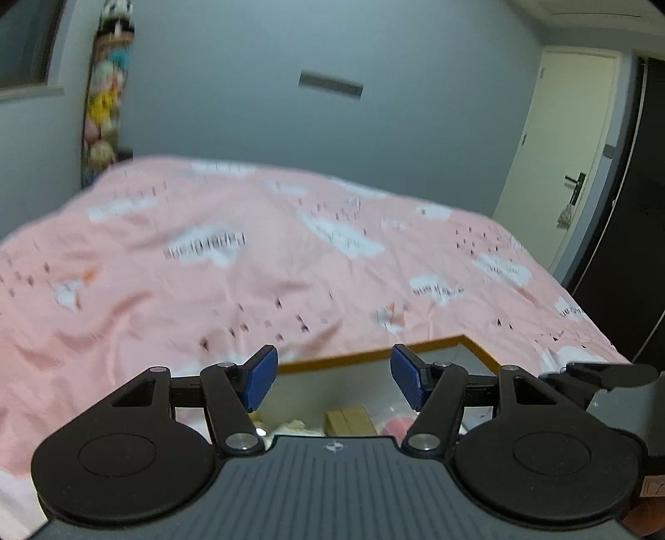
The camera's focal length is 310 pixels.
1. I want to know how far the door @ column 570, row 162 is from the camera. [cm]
166.6
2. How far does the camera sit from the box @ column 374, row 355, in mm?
336
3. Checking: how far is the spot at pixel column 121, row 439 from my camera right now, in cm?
5.2
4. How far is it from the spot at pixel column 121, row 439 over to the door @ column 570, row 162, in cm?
255.0
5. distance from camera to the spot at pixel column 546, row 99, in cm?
180.9
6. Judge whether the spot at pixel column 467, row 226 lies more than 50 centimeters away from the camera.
yes
